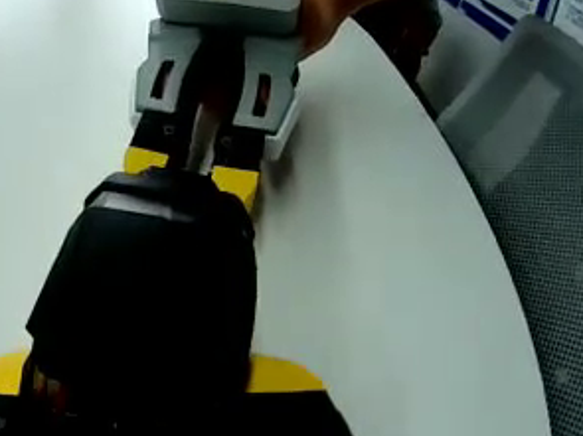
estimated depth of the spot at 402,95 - 0.42 meters
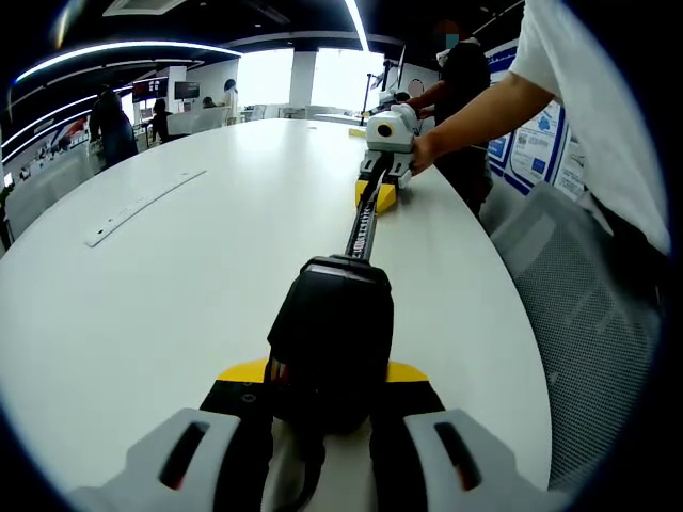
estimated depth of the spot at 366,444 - 0.10 meters
